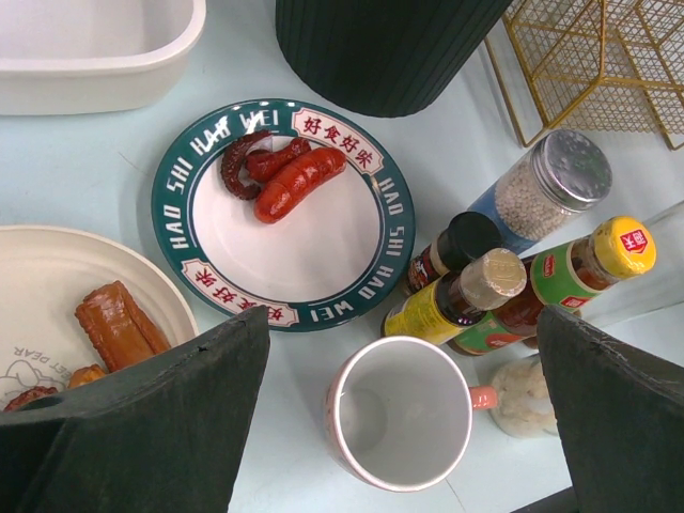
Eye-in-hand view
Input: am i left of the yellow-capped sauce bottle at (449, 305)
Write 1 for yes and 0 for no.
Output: 1
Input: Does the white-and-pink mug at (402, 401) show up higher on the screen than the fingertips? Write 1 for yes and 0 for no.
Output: 0.
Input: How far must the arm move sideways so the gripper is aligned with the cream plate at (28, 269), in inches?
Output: Something like 9.4 in to the left.
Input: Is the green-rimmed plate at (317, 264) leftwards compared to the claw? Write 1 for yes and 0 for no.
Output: 1
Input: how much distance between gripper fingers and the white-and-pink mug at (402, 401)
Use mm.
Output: My estimate: 183 mm.
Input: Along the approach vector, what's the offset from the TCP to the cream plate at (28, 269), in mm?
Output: I'd say 98 mm.
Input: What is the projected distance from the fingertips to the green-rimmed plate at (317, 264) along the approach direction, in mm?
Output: Roughly 150 mm ahead of the tips.
